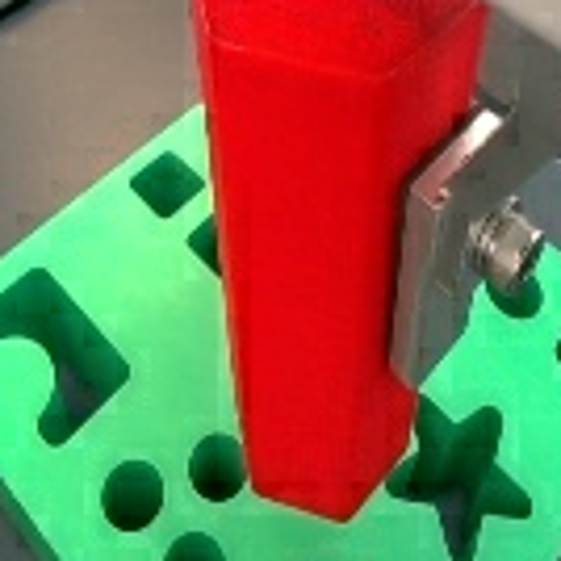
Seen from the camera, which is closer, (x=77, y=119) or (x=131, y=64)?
(x=77, y=119)

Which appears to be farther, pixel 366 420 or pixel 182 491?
pixel 182 491

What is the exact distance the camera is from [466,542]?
0.275 meters

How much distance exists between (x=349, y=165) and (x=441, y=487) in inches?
8.10

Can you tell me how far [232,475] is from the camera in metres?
0.256

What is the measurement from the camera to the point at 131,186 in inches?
12.31

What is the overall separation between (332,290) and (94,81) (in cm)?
33.9

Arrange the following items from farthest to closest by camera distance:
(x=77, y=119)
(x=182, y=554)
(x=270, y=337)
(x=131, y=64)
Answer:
(x=131, y=64) > (x=77, y=119) > (x=182, y=554) > (x=270, y=337)

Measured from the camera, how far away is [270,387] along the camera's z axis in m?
0.145

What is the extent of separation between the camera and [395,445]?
0.552ft

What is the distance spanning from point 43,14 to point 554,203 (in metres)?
0.343

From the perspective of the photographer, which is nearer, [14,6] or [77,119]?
[77,119]

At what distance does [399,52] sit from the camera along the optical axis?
101mm

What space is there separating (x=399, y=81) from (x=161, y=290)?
19.3 cm

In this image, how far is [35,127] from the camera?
1.311 ft

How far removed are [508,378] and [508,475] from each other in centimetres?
3.5

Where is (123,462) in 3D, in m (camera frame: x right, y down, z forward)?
(-0.057, 0.050, 0.237)

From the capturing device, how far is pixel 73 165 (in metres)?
0.385

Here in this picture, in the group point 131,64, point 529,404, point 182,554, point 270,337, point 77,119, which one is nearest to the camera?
point 270,337

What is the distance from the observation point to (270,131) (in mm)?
109

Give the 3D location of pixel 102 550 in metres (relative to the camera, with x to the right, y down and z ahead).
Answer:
(-0.061, 0.069, 0.219)

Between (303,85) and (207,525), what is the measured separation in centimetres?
15.4

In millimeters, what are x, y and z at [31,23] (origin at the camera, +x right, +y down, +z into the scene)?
(-163, -125, 450)
